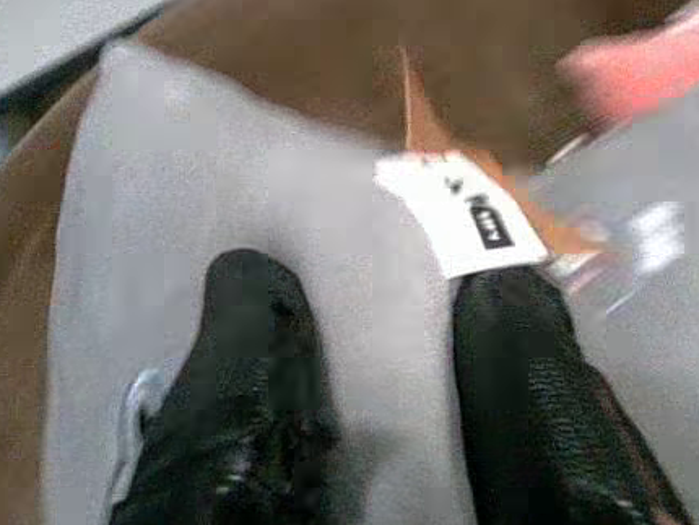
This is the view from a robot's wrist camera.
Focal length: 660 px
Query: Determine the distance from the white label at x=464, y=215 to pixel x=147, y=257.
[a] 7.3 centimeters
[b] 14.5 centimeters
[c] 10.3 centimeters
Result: [a] 7.3 centimeters
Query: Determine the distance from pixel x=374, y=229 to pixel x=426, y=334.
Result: 1.8 centimeters
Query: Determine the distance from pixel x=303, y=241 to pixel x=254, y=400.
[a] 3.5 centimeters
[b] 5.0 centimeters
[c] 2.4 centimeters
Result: [a] 3.5 centimeters
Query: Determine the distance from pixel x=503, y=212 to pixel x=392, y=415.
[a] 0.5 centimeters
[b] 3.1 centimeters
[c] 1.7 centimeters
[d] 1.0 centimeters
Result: [b] 3.1 centimeters
